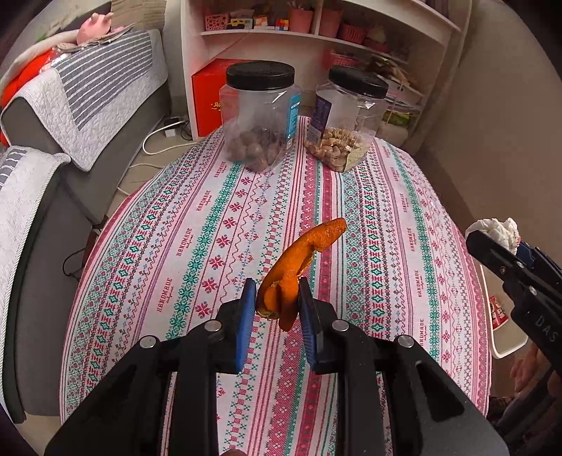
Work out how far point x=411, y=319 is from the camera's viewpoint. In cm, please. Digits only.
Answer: 21.6
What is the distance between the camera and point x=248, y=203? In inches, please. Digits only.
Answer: 11.6
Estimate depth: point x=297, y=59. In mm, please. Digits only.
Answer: 842
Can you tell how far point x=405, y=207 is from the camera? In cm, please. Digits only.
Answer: 31.5
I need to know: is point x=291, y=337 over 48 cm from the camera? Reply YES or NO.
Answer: NO
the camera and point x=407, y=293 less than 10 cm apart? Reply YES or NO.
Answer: NO
